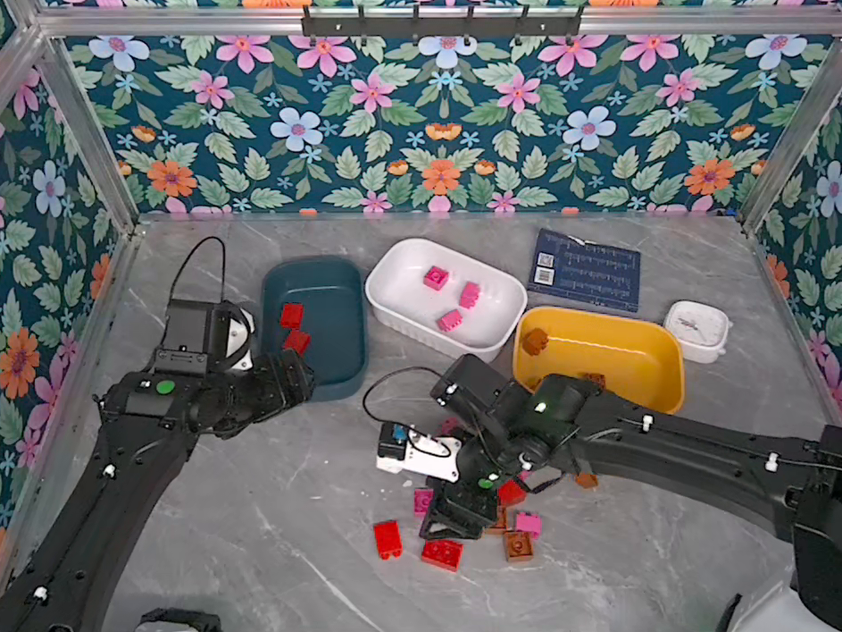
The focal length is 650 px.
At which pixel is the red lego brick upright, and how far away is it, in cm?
(387, 535), 85.4 cm
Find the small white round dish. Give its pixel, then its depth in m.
(702, 330), 1.024 m
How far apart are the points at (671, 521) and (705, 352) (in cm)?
26.8
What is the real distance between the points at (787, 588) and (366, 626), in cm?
48.0
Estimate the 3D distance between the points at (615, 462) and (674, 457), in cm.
5.0
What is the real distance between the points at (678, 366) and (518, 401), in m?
0.408
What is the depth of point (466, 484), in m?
0.700
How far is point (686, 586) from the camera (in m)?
0.823
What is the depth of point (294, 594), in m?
0.822
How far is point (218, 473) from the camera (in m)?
0.918
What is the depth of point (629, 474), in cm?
54.8
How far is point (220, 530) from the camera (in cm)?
86.8
